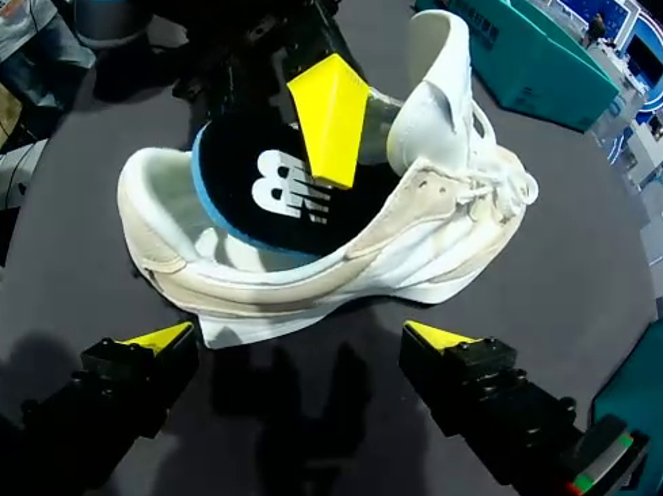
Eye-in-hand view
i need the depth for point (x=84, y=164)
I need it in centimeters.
Its depth is about 20.0 cm.
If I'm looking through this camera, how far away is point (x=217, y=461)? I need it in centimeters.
The camera is 14.1 cm from point (x=217, y=461).
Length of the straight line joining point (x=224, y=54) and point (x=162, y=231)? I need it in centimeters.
About 9.9 cm, straight-line.
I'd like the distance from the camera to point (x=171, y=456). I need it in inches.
The depth is 5.3 in.
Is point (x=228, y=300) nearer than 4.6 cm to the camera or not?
No
